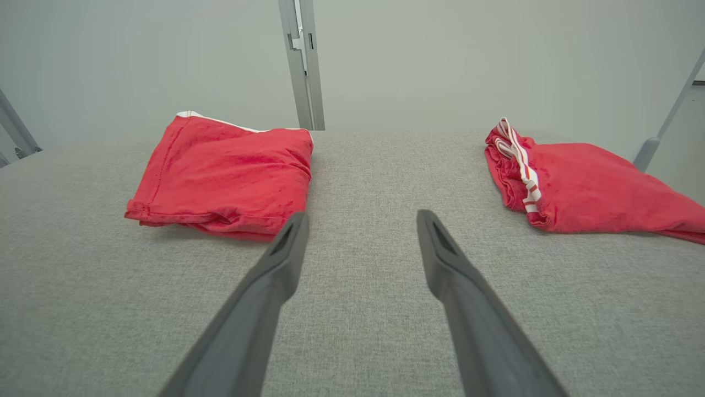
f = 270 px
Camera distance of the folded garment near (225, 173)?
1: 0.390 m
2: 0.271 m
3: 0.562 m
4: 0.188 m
2
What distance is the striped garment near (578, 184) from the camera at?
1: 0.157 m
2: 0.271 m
2
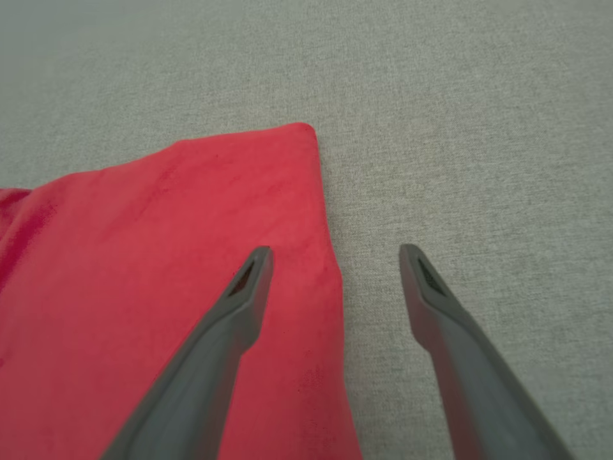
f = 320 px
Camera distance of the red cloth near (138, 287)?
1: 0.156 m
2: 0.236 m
1
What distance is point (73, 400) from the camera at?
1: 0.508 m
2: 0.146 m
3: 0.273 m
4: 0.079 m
2
